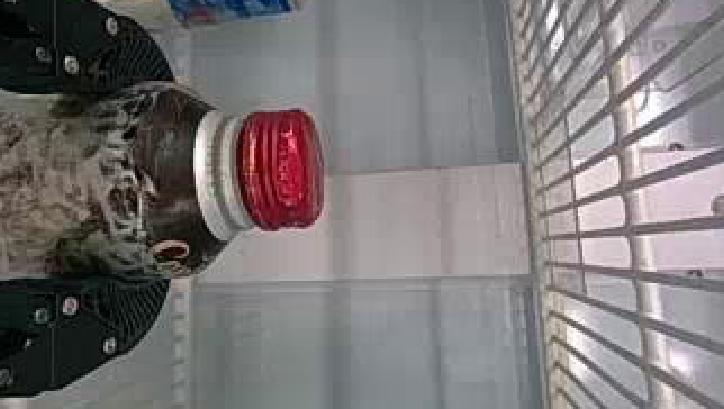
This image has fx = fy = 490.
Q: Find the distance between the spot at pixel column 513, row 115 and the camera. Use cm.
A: about 39.2cm
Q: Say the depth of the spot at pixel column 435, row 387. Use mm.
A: about 388mm
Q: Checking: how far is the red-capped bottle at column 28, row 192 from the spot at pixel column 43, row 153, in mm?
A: about 11mm
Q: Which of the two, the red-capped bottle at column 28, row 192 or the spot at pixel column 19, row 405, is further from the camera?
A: the spot at pixel column 19, row 405
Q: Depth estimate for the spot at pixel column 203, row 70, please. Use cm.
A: about 43.0cm
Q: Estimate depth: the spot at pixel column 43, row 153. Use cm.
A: about 12.9cm
